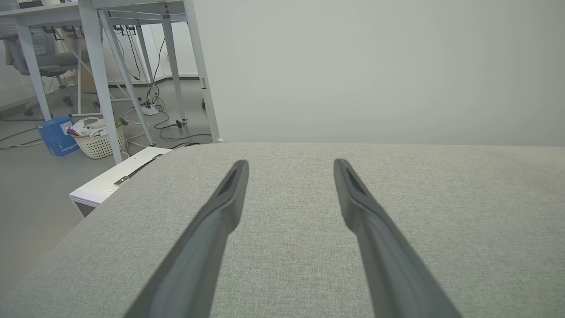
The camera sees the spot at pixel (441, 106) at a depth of 593 mm.
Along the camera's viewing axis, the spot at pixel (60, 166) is 1208 mm out.
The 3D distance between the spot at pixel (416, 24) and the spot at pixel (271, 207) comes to 557 mm.
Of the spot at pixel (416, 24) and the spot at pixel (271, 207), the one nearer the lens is the spot at pixel (271, 207).
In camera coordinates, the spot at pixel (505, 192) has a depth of 293 mm.
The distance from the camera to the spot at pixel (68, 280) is 220 mm.
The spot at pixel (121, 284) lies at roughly 214 mm from the camera.
